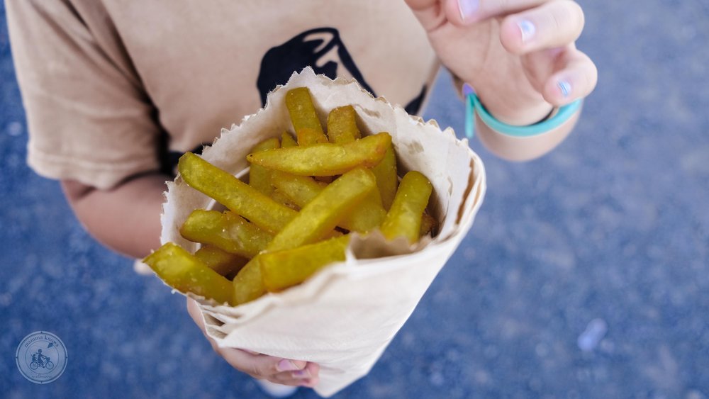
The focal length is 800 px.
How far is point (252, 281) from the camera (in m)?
0.382
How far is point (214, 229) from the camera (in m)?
0.410
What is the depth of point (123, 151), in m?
0.557
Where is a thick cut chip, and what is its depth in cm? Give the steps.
Position in the image: (325, 156)
Edge pixels: (252, 163), (391, 143)
Apparent size = √((391 - 252)² + (163 - 143)²) = 140 px
True size ≈ 7.0 cm
Distance = focal length · true size / apparent size = 800 · 7.0 / 140 = 40.0 cm
